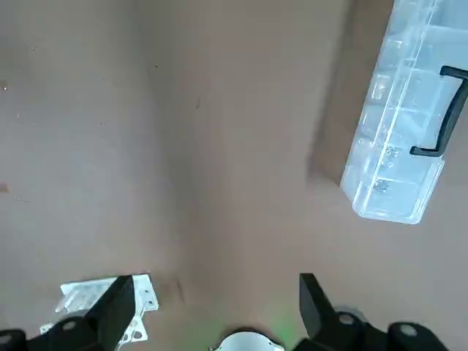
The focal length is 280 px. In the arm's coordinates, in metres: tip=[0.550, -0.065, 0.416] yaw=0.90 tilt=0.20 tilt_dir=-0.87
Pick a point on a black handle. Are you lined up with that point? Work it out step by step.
Black handle: pixel (455, 113)
Going straight down, the gripper lands at: (239, 139)
Error right in the picture ~ 0.319 m
Error up in the picture ~ 0.057 m
Picture right, in the arm's axes = (cos(yaw), sin(yaw)) = (cos(0.90), sin(0.90)) = (0.622, 0.783)
Picture up, in the arm's axes = (-sin(yaw), cos(yaw)) = (-0.783, 0.622)
Move = error right * picture right + error up * picture up = 0.319 * (0.622, 0.783) + 0.057 * (-0.783, 0.622) = (0.154, 0.285) m
Target = tip + move = (0.550, -0.065) + (0.154, 0.285) = (0.704, 0.220) m
Length of the move = sqrt(0.154**2 + 0.285**2) = 0.324 m
Lined up (within 0.02 m)? 0.324 >= 0.02, so no
